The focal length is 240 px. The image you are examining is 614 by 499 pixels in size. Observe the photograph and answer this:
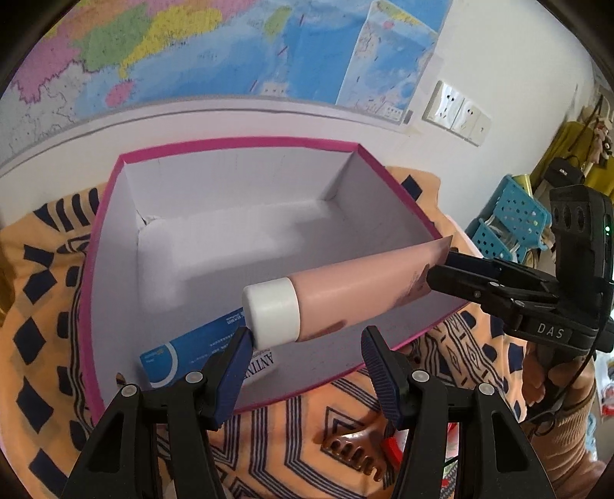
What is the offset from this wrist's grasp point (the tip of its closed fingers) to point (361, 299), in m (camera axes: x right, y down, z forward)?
(0.032, -0.017, 0.004)

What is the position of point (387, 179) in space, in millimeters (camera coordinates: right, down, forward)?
(91, -102, 249)

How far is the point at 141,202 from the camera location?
8.44 inches

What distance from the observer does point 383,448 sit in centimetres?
15.5

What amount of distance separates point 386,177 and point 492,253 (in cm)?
73.8

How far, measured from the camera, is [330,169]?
0.29 metres

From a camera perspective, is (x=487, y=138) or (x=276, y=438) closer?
(x=276, y=438)

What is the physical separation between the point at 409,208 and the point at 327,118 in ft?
0.55

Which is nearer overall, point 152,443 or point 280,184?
point 152,443

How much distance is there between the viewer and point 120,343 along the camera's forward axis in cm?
12.5

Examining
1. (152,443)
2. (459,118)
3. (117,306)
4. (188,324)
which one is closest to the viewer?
(152,443)

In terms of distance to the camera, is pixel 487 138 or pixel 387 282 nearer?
pixel 387 282

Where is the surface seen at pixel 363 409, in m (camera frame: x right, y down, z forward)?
(0.052, 0.131, 0.187)

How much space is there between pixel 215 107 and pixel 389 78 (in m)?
0.24

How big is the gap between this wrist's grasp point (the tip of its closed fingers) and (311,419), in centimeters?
10.5

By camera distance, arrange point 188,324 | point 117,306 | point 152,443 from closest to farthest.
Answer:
point 152,443 → point 117,306 → point 188,324

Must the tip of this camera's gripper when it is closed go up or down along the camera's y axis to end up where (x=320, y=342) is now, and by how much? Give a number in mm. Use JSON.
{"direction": "down", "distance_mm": 38}

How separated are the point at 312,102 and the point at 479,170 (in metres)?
0.53

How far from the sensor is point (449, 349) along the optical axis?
247mm

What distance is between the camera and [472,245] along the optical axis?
0.42 metres

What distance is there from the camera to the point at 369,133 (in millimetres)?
313

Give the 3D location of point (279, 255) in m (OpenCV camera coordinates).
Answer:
(-0.032, -0.014, 0.269)

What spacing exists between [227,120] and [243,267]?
0.576ft

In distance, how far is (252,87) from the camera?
20.4cm

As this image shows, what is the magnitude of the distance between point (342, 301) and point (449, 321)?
23.1 centimetres

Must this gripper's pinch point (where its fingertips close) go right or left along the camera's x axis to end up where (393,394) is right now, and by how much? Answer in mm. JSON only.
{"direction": "right", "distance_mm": 29}

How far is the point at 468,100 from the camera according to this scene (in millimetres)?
288
